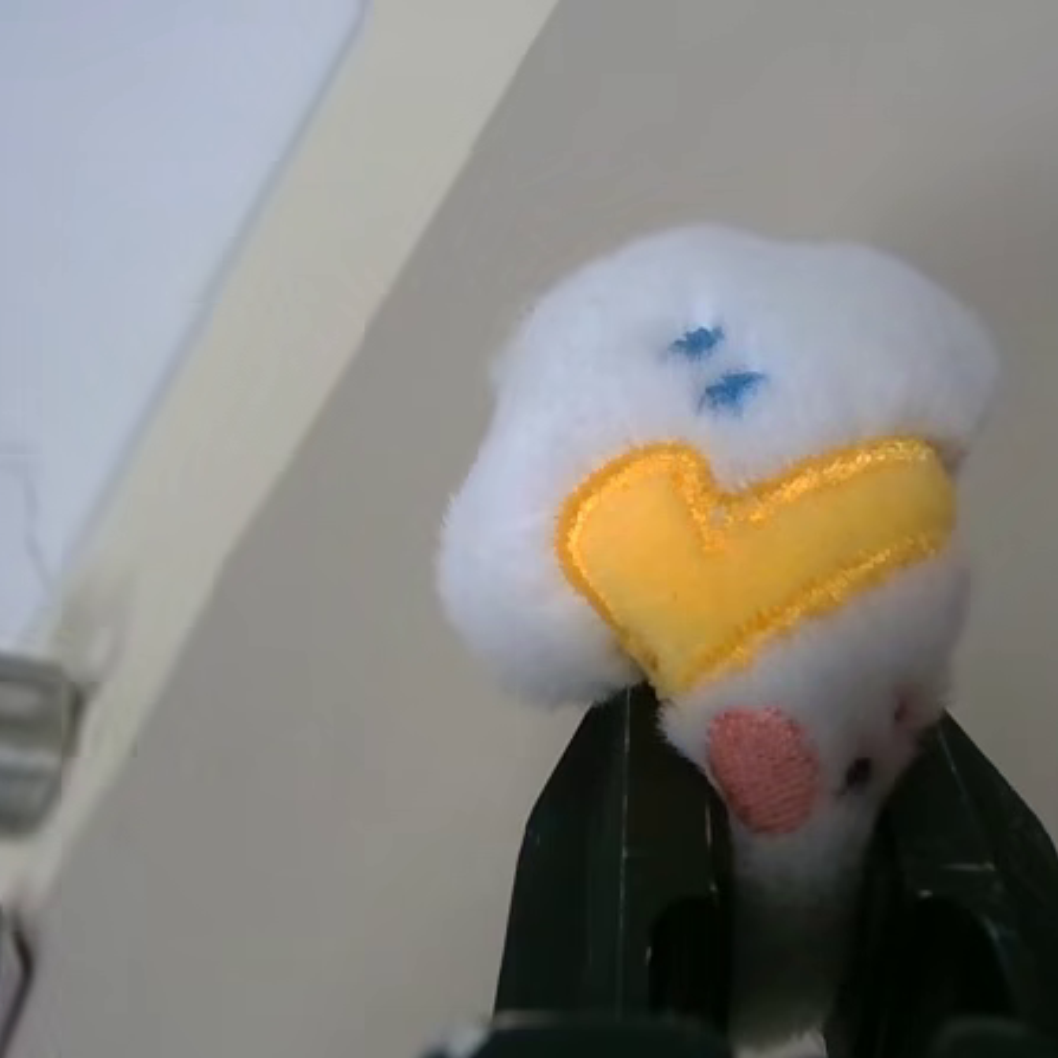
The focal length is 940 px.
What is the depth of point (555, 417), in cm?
7.4
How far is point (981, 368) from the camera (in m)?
0.077
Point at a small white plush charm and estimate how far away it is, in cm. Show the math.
Position in the image: (715, 450)
Opposite edges: (460, 489), (951, 657)
Span in the image = sqrt((951 - 460)^2 + (657 - 489)^2) = 519 px
Real span ≈ 4.2 cm
Depth = focal length * real span / span in the image = 940 * 4.2 / 519 = 7.6 cm
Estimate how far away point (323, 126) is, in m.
0.437
